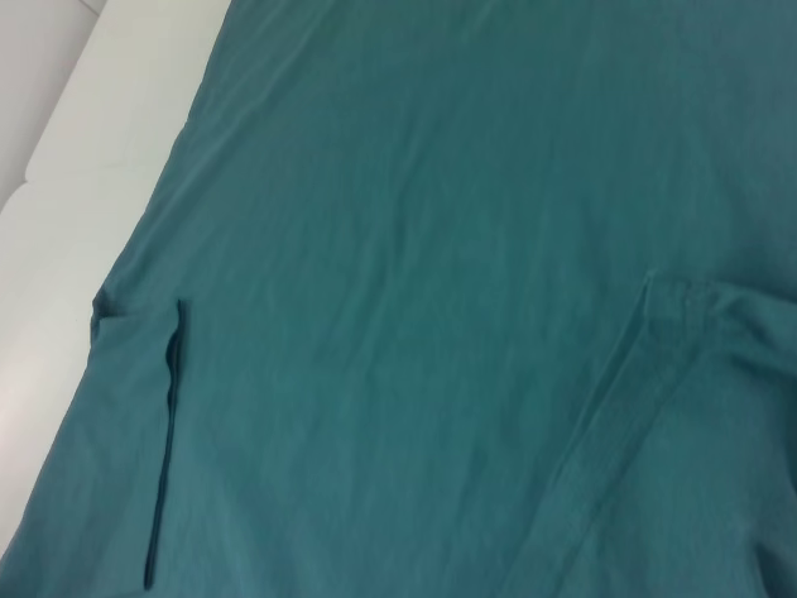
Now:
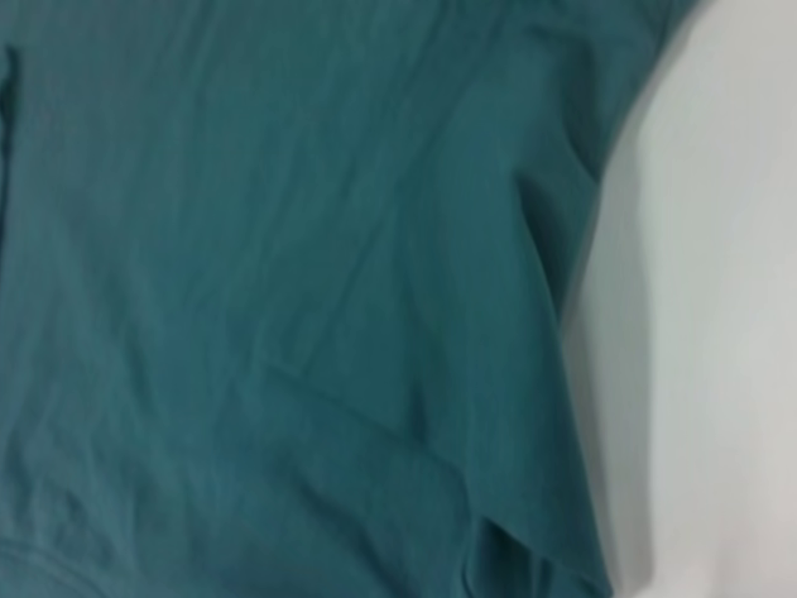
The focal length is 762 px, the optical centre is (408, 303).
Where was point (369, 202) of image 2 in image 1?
[561, 519]
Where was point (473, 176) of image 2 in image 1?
[683, 512]
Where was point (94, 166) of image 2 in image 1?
[262, 431]
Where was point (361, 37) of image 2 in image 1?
[542, 337]
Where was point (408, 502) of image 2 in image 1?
out of view
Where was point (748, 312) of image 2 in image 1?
out of view
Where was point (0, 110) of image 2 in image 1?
[169, 360]
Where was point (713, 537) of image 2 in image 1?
out of view
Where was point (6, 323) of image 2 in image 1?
[165, 588]
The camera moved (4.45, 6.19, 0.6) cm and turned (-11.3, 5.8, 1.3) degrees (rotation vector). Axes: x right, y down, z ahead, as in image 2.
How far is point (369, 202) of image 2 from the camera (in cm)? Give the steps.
Same point in image 1: (561, 519)
Lens distortion: small
Without the rotation = (561, 519) rotated by (11.3, -5.8, -1.3) degrees = (481, 359)
Disparity in y = 359 - 202 = 157 px
Pixels from centre = 359 - 303 = 56 px
Depth = (focal length * move down - pixels from centre * move ahead) / disparity = (762 * 6.19 - 56 * 0.6) / 157 = (4716.78 - 33.6) / 157 = 4683.18 / 157 = 29.8 cm
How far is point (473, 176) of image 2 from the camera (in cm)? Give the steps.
Same point in image 1: (683, 512)
Lens distortion: small
Without the rotation = (683, 512) rotated by (11.3, -5.8, -1.3) degrees = (594, 348)
Disparity in y = 348 - 176 = 172 px
Pixels from centre = 348 - 303 = 45 px
Depth = (focal length * move down - pixels from centre * move ahead) / disparity = (762 * 6.19 - 45 * 0.6) / 172 = (4716.78 - 27) / 172 = 4689.78 / 172 = 27.3 cm
